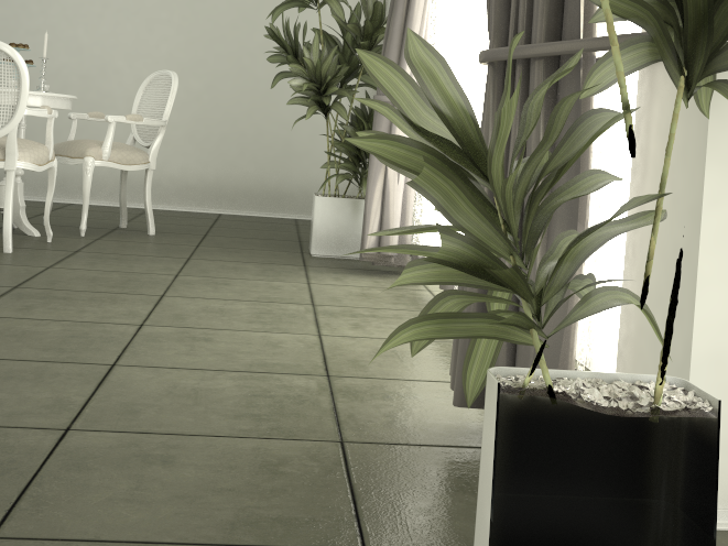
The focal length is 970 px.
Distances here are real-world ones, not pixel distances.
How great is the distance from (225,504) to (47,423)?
2.03 feet

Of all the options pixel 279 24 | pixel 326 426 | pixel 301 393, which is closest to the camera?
pixel 326 426

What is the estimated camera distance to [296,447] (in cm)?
226

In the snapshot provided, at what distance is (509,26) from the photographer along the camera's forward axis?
7.71 feet

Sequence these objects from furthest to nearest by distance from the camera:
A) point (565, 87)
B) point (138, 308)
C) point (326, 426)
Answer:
point (138, 308), point (326, 426), point (565, 87)

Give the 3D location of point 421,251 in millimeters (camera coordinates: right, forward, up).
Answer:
(91, 1552, 34)

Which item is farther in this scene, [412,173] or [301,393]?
[301,393]

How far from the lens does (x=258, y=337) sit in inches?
134

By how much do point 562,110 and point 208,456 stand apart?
3.56ft

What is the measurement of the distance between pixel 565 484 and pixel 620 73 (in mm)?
667

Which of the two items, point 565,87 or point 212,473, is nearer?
point 212,473

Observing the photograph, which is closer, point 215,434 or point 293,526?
point 293,526

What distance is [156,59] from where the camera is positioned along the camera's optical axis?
7940mm

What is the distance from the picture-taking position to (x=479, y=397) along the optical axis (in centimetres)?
245

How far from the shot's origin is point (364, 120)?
553 centimetres

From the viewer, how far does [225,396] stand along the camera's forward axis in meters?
2.63

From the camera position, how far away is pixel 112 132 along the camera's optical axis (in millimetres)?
5846

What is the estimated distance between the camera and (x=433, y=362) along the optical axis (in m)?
3.21

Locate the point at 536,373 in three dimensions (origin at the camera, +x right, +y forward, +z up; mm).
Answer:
(278, 1596, -160)

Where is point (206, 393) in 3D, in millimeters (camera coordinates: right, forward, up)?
(-414, 2647, -313)

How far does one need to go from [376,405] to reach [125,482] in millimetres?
843

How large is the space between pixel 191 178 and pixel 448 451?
241 inches

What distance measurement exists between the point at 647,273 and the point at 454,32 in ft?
10.1
